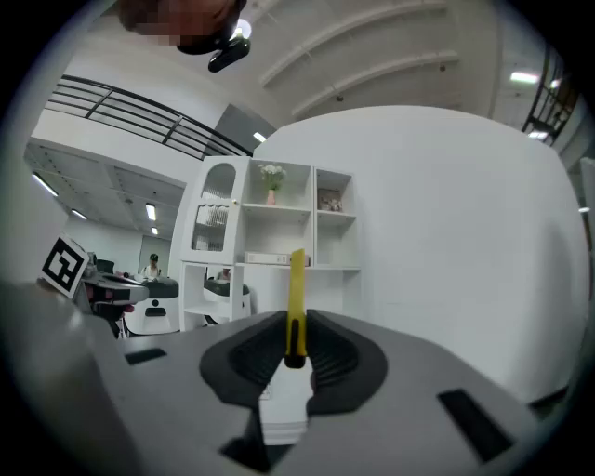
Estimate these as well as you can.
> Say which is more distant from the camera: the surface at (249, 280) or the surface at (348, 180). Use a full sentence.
Of the surface at (249, 280) and the surface at (348, 180), the one with the larger depth is the surface at (249, 280).
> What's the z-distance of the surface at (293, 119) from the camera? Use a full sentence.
The surface at (293, 119) lies at roughly 346.2 cm from the camera.
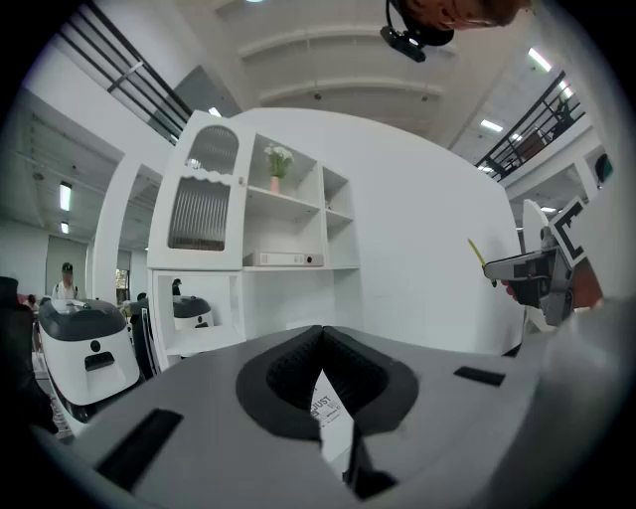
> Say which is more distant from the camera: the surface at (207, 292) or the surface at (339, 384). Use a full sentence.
Of the surface at (207, 292) and the surface at (339, 384), the one with the larger depth is the surface at (207, 292).
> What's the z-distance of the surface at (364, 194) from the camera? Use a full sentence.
The surface at (364, 194) lies at roughly 121.4 cm from the camera.
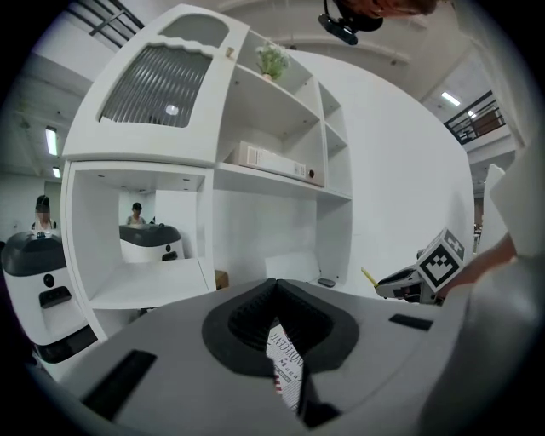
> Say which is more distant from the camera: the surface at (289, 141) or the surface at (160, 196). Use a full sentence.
Of the surface at (289, 141) and the surface at (160, 196), the one with the larger depth is the surface at (160, 196).
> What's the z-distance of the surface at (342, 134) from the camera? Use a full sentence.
The surface at (342, 134) lies at roughly 63.9 cm from the camera.
